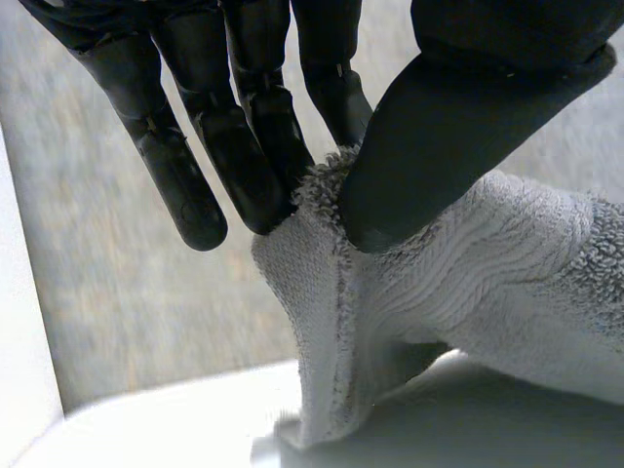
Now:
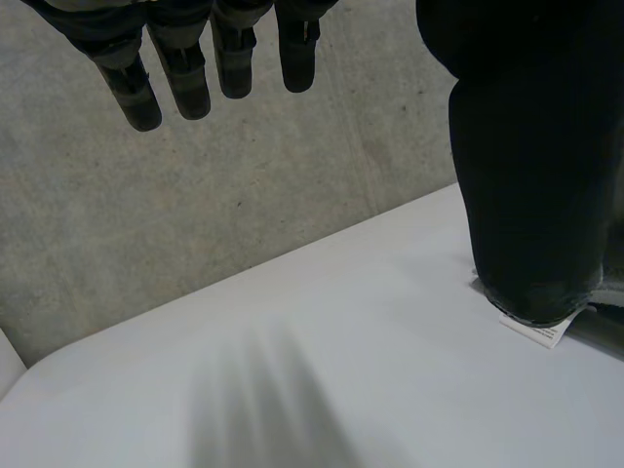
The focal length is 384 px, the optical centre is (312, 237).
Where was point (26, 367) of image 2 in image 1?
[64, 411]
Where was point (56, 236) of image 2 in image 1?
[129, 284]
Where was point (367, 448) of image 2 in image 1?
out of view
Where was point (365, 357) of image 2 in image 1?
out of view
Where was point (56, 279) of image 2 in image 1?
[117, 326]
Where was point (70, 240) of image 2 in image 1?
[141, 290]
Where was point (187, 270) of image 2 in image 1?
[246, 345]
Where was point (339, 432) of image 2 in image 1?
out of view
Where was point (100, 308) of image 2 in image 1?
[151, 366]
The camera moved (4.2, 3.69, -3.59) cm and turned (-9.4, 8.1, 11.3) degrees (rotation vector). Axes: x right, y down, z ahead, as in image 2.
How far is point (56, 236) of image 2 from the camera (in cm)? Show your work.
Match in image 1: (129, 284)
Lens distortion: small
With the camera's turn undone = (129, 284) rotated by (9.4, -8.1, -11.3) degrees = (69, 265)
Disparity in y = 265 - 236 = 29 px
Pixels from centre = 265 - 237 = 28 px
Depth = (focal length * move down - pixels from centre * move ahead) / disparity = (384 * 3.69 - 28 * (-3.59)) / 29 = (1416.96 - (-100.52)) / 29 = 1517.48 / 29 = 52.3 cm
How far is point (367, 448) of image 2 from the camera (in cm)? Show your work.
Match in image 1: out of view, so can't triangulate
Estimated depth: about 20.1 cm
